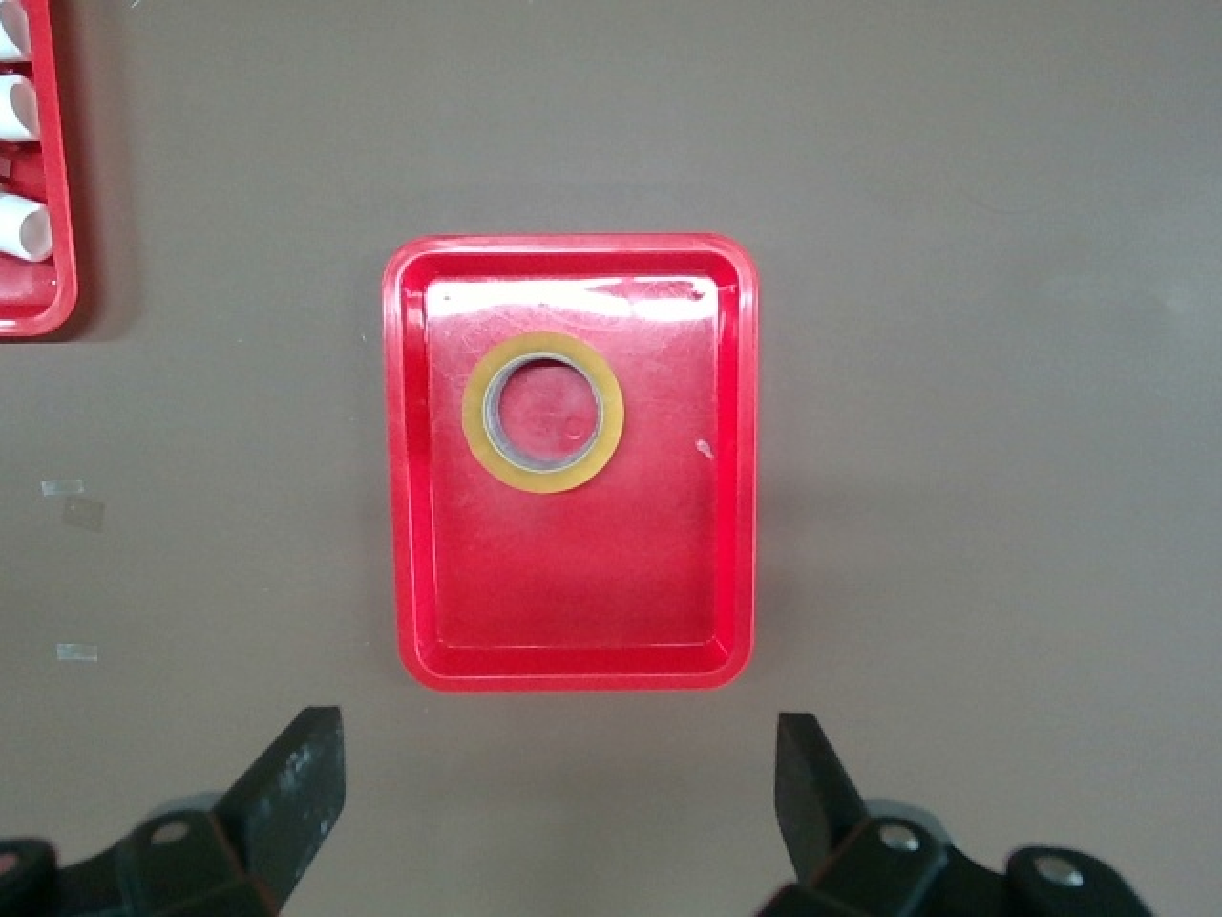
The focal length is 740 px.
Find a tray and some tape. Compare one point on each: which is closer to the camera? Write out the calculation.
Tray: pixel (571, 572), depth ≈ 57.2 cm
Tape: pixel (478, 413), depth ≈ 51.0 cm
Depths: 51.0 < 57.2
Closer: tape
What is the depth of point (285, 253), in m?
0.54
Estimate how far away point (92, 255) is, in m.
0.54
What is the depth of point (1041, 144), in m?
0.54
